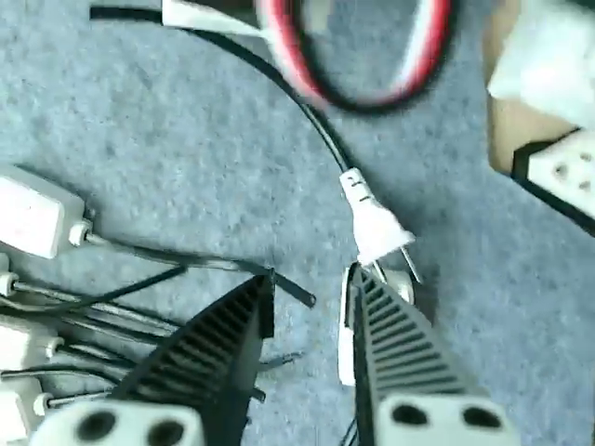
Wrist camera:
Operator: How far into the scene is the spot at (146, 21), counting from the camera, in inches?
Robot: approximately 7.3 in
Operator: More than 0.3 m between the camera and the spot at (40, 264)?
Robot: no
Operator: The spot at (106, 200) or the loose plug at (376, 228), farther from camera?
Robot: the spot at (106, 200)
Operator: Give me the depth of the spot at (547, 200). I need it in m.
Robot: approximately 0.165 m
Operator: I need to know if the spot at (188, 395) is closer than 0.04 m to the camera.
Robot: no
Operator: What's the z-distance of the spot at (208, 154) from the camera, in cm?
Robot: approximately 19.2 cm
